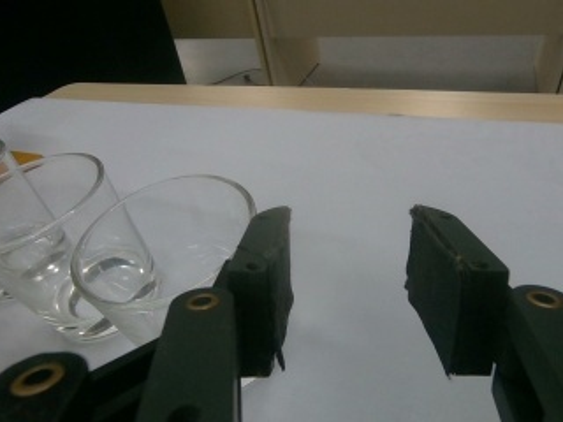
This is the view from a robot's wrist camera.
I'd like the distance from the camera to the spot at 189,336. [centimeters] A rough figure will do. Answer in JSON.
Answer: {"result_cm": 6}
Please report the distance between the lens and the spot at 394,55. [centimeters] A rough figure will do. Answer in JSON.
Answer: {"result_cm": 220}
Distance, the spot at 257,370 to the spot at 18,143 (centimeters)? A rough figure will do. Answer in JSON.
Answer: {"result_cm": 49}
How much distance separates the camera from the spot at 90,127 (centimeters)? A rough figure will do. Answer in JSON.
Answer: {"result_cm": 46}
Out of the spot at 30,83 and the spot at 18,143, which one is the farther away? Answer in JSON.
Answer: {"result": "spot at 30,83"}
